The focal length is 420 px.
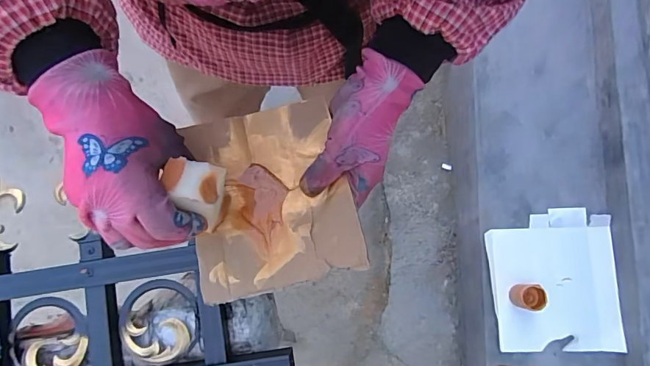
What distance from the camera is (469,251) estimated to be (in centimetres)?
108.1

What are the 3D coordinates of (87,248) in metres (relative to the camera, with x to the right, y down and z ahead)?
(-0.288, 0.079, 0.511)

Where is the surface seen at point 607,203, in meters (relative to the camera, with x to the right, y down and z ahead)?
(0.647, 0.048, 0.968)

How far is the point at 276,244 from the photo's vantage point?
1.170 feet

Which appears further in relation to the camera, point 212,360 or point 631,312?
point 631,312

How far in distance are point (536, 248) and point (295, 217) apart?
81.8 centimetres

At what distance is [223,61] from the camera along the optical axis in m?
0.46

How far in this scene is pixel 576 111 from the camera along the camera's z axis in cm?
101.8

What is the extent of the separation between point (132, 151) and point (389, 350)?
105.2cm

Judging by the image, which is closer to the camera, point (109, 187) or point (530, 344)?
point (109, 187)

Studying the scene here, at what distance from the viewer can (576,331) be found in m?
0.94

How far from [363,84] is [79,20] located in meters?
0.20

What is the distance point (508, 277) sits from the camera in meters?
0.98

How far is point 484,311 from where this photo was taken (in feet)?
3.22

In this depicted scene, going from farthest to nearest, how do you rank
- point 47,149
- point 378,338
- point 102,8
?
point 47,149
point 378,338
point 102,8

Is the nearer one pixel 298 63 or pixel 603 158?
pixel 298 63

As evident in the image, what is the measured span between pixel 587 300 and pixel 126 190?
1.02 m

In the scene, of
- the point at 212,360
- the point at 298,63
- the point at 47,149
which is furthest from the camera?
the point at 47,149

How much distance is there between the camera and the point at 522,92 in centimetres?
101.4

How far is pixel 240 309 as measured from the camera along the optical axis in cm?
52.3

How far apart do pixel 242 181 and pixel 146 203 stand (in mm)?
107

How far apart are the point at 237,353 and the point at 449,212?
2.749ft

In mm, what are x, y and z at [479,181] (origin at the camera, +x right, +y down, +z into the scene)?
(369, -3, 1012)
